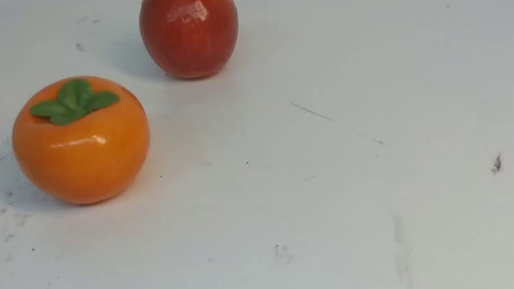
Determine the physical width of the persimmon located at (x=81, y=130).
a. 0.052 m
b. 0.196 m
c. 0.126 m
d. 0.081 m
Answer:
d
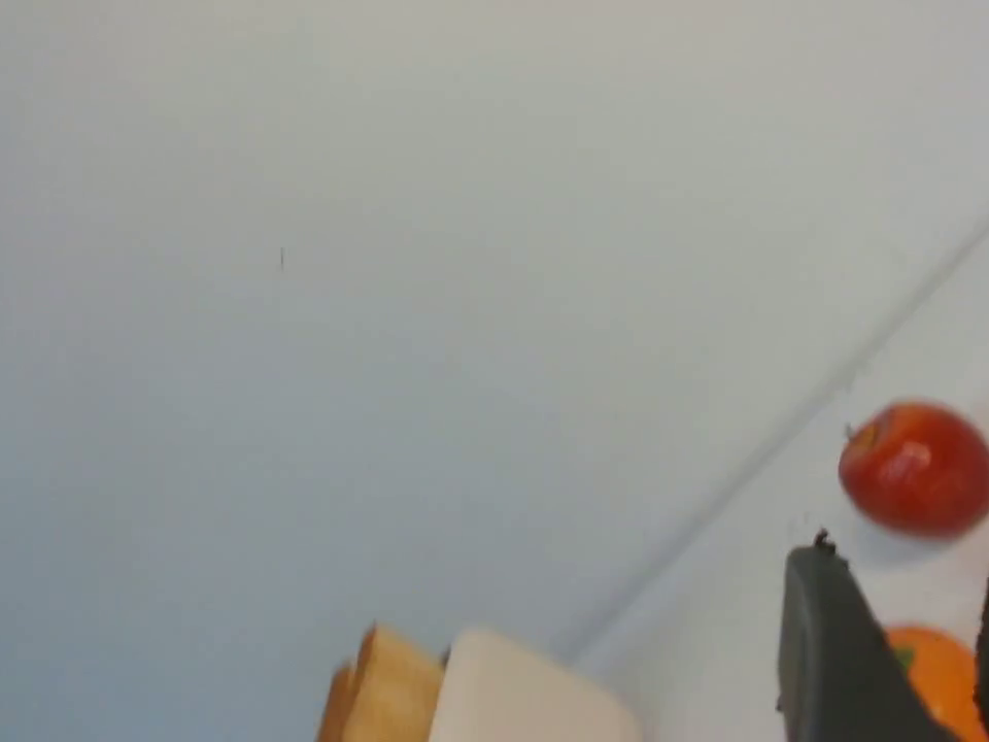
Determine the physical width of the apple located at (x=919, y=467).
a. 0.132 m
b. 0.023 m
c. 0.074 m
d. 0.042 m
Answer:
c
